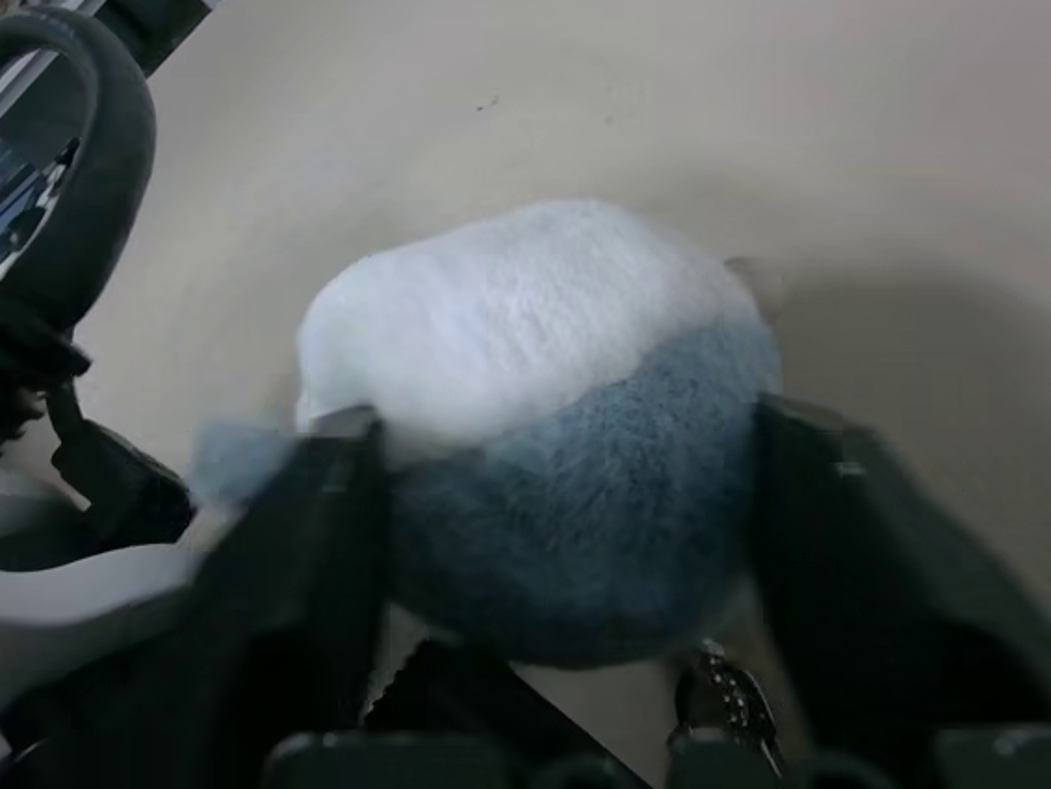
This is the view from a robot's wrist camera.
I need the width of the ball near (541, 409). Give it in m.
about 0.059 meters
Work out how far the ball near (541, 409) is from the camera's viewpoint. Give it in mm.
about 85 millimeters
